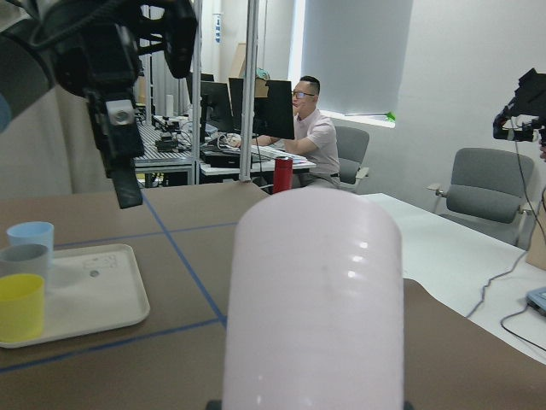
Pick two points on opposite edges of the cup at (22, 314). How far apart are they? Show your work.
Physical size ≈ 9.8 cm
Edges: (22, 273), (22, 341)
Apparent size = 341 − 273 = 68 px
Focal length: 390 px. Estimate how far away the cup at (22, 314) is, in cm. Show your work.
Depth = focal length × physical size ÷ apparent size = 390 × 9.8 ÷ 68 = 56.2 cm
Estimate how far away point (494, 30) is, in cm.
249.9
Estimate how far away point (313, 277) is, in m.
0.135
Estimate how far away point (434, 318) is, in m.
0.701
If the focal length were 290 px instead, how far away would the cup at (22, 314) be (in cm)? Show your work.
Depth = focal length × physical size ÷ apparent size = 290 × 9.8 ÷ 68 = 41.8 cm
